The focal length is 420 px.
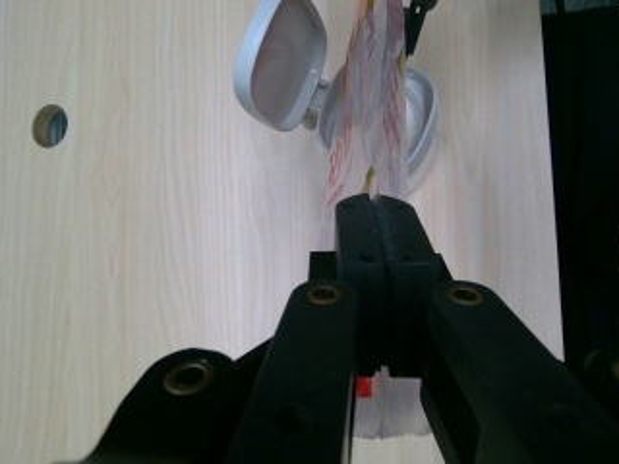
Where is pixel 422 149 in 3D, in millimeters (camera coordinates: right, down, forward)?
(76, -55, 276)

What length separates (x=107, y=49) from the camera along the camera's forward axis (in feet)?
1.567

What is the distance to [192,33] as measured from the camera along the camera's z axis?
0.446 meters

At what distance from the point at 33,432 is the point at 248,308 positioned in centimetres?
28.4

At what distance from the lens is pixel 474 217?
0.349m

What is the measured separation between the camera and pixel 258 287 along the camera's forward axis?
1.328 feet

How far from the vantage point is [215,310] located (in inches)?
16.40

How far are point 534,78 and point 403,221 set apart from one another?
0.316 m

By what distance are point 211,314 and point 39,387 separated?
0.222 meters

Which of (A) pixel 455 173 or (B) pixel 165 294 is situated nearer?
(A) pixel 455 173

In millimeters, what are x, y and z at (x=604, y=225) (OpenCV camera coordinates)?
(290, -7, 388)

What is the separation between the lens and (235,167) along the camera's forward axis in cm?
42.1

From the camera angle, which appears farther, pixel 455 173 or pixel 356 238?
pixel 455 173

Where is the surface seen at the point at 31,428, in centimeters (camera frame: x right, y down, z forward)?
(-29.7, 21.1, 47.4)

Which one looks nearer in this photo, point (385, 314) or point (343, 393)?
point (343, 393)

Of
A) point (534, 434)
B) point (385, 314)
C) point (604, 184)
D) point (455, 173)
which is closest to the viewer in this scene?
point (534, 434)

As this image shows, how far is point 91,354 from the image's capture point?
0.457 metres

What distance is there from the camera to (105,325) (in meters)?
0.454

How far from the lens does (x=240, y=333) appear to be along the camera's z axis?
407mm

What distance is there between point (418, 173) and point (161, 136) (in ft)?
0.878

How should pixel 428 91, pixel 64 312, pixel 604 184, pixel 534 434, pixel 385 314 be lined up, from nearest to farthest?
pixel 534 434, pixel 385 314, pixel 428 91, pixel 604 184, pixel 64 312

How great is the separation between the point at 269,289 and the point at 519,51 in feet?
1.007

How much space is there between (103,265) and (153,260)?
0.202ft
